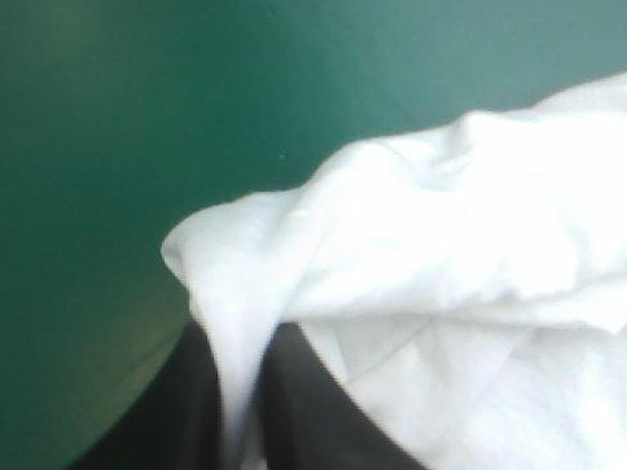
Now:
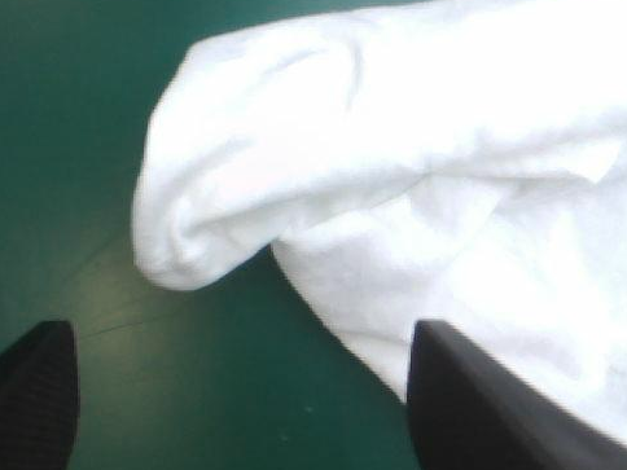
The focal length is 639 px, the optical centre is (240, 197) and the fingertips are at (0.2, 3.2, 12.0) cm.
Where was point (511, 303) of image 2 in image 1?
[537, 466]
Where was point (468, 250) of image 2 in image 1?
[482, 403]
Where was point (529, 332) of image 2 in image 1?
out of view
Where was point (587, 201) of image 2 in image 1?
[618, 344]
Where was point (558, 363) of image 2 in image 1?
out of view
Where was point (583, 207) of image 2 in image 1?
[614, 351]
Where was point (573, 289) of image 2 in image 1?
[610, 447]
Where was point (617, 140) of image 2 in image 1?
out of view
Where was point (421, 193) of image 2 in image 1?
[428, 340]
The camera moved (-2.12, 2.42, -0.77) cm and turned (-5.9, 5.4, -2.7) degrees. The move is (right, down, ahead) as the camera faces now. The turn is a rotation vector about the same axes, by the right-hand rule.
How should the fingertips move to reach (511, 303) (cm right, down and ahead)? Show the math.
Match in image 1: (537, 466)
Lens distortion: small
Without the rotation = (537, 466) rotated by (5.9, -5.4, 2.7) degrees = (447, 395)
Disparity in y = 395 − 303 = 92 px
Pixels from centre = 395 − 197 = 198 px
Depth = (focal length × move down − pixels from centre × move ahead) ÷ disparity = (639 × 2.42 − 198 × (-0.77)) ÷ 92 = (1546.38 − (-152.46)) ÷ 92 = 1698.84 ÷ 92 = 18.5 cm
Right of the camera = (x − centre x) × depth ÷ focal length = (511 − 240) × 18.5 ÷ 639 = 7.8 cm
Down from the camera = (y − centre y) × depth ÷ focal length = (303 − 197) × 18.5 ÷ 639 = 3.1 cm
From the fingertips = (right, down, depth) − fingertips = (7.8, 3.1, 18.5) − (0.2, 3.2, 12.0) = (7.6, -0.1, 6.5) cm
If I closed now, would that point be between the fingertips? no
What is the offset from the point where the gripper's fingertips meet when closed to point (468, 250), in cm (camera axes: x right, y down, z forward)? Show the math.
Match in image 1: (482, 403)
Lens distortion: small
Without the rotation = (482, 403) rotated by (5.9, -5.4, 2.7) degrees = (402, 337)
Disparity in y = 337 − 250 = 87 px
Pixels from centre = 337 − 197 = 140 px
Depth = (focal length × move down − pixels from centre × move ahead) ÷ disparity = (639 × 2.42 − 140 × (-0.77)) ÷ 87 = (1546.38 − (-107.8)) ÷ 87 = 1654.18 ÷ 87 = 19.0 cm
Right of the camera = (x − centre x) × depth ÷ focal length = (468 − 240) × 19.0 ÷ 639 = 6.8 cm
Down from the camera = (y − centre y) × depth ÷ focal length = (250 − 197) × 19.0 ÷ 639 = 1.6 cm
From the fingertips = (right, down, depth) − fingertips = (6.8, 1.6, 19.0) − (0.2, 3.2, 12.0) = (6.6, -1.6, 7.0) cm
If I closed now, would that point be between the fingertips? no
